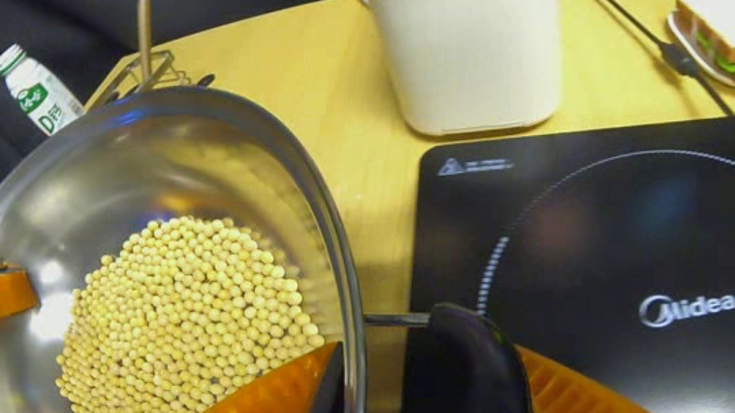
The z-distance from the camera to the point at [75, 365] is 9.2 inches.
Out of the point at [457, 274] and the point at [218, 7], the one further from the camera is the point at [218, 7].
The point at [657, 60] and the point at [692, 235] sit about 9.3 inches from each other.
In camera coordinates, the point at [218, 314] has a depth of 9.4 inches.
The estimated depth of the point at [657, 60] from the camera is 12.8 inches.
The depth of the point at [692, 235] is 7.6 inches.
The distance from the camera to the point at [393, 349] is 9.0 inches.
